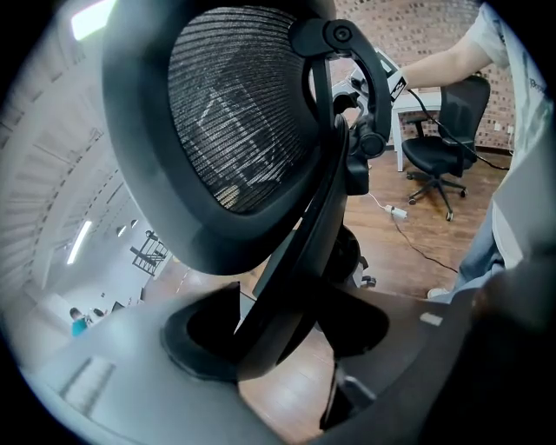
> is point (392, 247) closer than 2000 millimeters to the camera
Yes
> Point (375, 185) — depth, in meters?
1.266 meters
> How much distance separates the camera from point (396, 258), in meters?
0.773 meters
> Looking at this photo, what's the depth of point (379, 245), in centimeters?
91.4 centimeters
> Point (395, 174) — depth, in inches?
46.3 inches
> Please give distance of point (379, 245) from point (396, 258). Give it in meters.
0.176 meters
